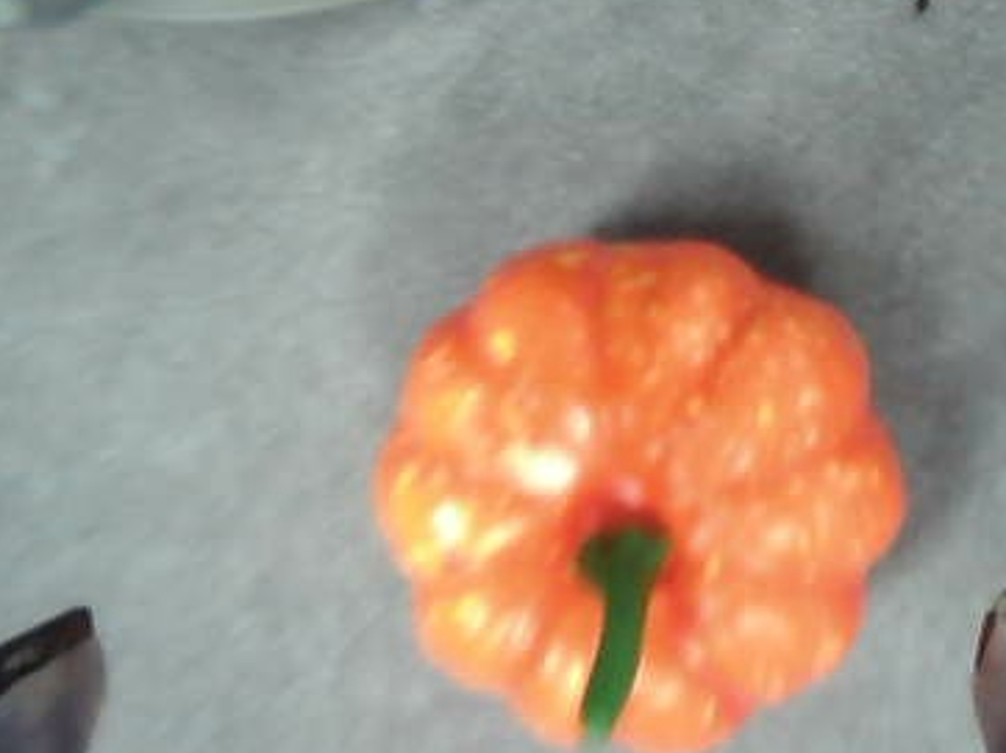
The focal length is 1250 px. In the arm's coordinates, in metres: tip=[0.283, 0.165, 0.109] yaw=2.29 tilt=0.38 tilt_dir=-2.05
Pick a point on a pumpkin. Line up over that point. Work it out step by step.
Pumpkin: at (640, 498)
Going straight down, the gripper lands at: (587, 577)
Error right in the image: about 0.007 m
Error up in the image: about 0.011 m
Image right, in the arm's axes = (cos(yaw), sin(yaw)) = (cos(2.29), sin(2.29)) = (-0.659, 0.752)
Image up, in the arm's axes = (-sin(yaw), cos(yaw)) = (-0.752, -0.659)
Move = error right * image right + error up * image up = 0.007 * (-0.659, 0.752) + 0.011 * (-0.752, -0.659) = (-0.013, -0.002) m
New position = tip + move = (0.283, 0.165) + (-0.013, -0.002) = (0.270, 0.163) m
Distance to move = sqrt((-0.013)^2 + (-0.002)^2) = 0.013 m
Lined up before the move (within 0.02 m)? 0.013 < 0.02, so yes
